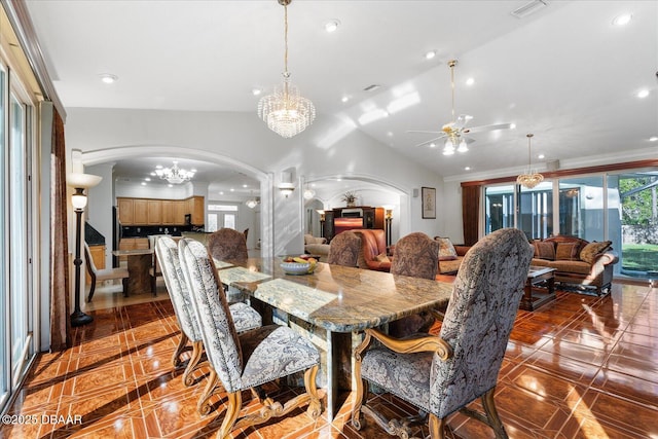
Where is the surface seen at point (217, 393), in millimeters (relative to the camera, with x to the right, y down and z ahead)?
(-737, 1148, 2053)

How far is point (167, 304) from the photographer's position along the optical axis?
4.36m

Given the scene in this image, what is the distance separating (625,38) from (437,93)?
2.16m

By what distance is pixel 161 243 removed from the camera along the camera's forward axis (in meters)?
2.11

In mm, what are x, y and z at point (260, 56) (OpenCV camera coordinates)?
(-697, -1667, 3170)

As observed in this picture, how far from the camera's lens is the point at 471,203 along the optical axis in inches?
327

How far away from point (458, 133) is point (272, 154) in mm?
3024

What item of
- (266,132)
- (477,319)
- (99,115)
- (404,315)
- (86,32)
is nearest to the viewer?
(477,319)

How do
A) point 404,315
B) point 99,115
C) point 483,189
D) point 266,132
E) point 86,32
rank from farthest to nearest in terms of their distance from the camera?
point 483,189
point 266,132
point 99,115
point 86,32
point 404,315

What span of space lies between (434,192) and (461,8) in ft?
19.4

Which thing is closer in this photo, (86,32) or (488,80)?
(86,32)

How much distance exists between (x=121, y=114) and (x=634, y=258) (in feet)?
31.3

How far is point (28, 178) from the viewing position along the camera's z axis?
8.36 feet

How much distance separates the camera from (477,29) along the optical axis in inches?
131

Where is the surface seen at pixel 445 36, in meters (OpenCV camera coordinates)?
(1.27, -1.99, 3.38)

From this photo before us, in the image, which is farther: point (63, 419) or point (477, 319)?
point (63, 419)

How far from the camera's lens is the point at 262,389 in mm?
2152

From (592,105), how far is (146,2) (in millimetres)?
5772

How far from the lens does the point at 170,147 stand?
4.43 meters

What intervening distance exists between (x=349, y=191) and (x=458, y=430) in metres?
9.90

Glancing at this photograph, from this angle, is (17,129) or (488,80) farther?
(488,80)

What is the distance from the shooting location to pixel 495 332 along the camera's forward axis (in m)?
1.29

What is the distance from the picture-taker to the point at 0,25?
174cm
